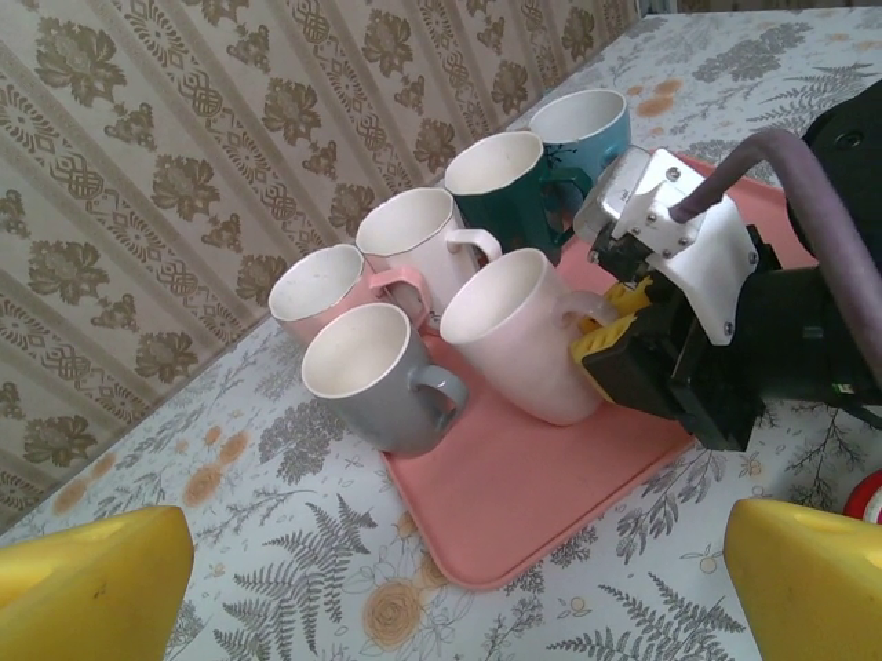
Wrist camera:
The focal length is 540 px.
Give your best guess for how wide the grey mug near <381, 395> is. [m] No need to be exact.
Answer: around 0.07 metres
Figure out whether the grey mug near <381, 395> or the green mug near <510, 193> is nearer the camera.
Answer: the grey mug
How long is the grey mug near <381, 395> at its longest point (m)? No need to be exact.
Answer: around 0.12 metres
